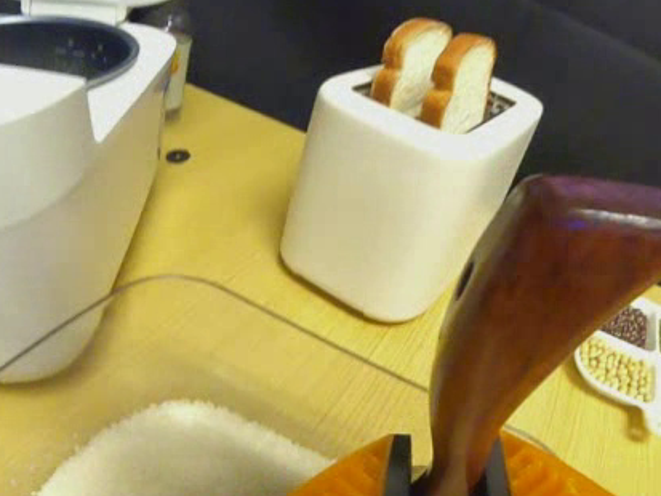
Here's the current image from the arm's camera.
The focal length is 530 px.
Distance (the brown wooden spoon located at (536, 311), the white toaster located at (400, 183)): 9 inches
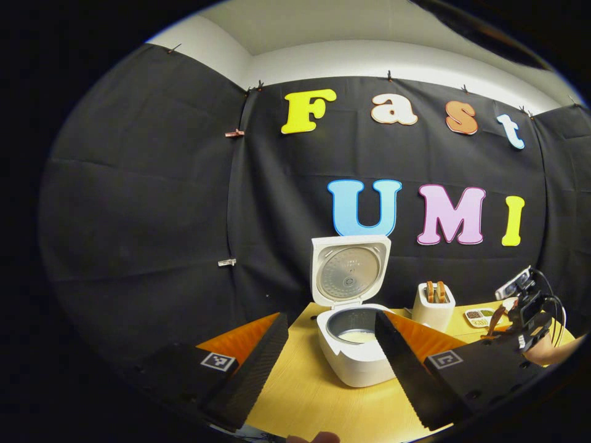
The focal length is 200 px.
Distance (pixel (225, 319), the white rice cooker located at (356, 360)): 31 inches
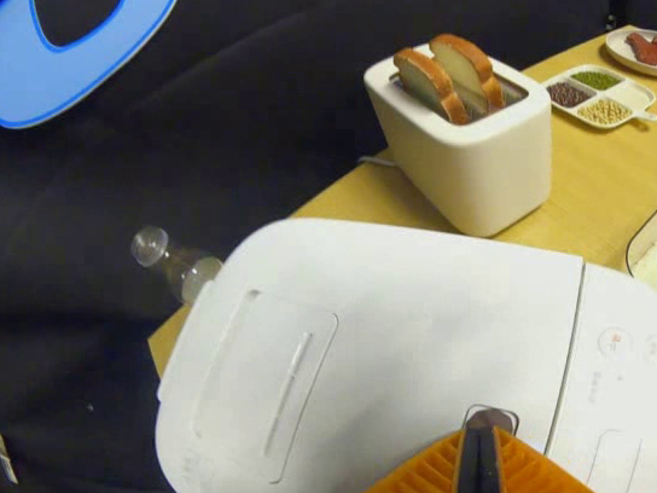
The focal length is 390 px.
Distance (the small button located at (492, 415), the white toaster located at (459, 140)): 10 inches
